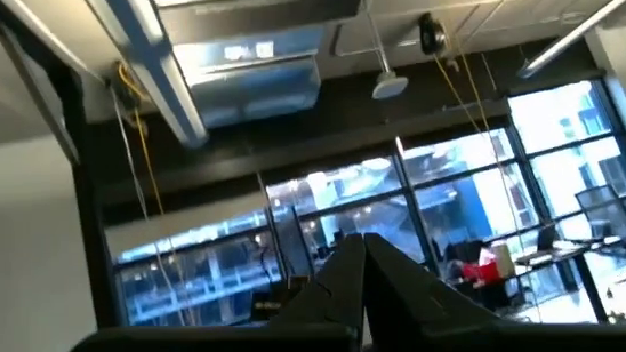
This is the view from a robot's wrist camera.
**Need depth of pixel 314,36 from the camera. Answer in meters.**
2.617 m

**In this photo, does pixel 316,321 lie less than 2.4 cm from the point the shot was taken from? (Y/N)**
N

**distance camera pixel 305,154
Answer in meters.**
3.603 m

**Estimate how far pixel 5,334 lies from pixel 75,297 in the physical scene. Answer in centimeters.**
46.6 cm

